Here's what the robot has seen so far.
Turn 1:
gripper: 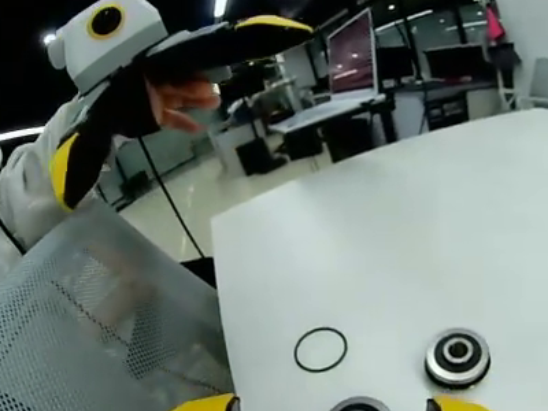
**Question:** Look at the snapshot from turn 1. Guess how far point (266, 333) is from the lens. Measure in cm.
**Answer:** 24.0

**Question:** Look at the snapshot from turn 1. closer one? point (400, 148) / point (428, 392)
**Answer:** point (428, 392)

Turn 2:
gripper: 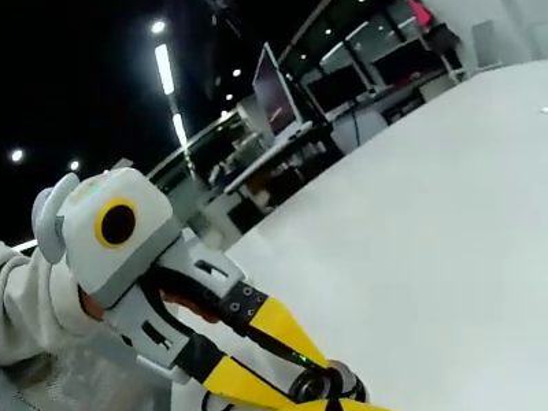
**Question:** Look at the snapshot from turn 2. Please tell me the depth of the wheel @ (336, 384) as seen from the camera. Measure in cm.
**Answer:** 11.8

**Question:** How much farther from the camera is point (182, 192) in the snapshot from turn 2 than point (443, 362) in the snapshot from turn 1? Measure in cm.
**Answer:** 513.2

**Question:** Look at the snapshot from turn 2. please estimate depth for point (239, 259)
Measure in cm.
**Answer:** 47.9

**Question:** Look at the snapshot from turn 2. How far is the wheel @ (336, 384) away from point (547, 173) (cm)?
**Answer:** 23.2

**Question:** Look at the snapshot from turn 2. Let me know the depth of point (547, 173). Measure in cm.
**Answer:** 15.8

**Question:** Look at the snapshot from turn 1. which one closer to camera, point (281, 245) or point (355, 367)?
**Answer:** point (355, 367)

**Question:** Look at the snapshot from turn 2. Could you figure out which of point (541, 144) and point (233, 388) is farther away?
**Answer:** point (541, 144)

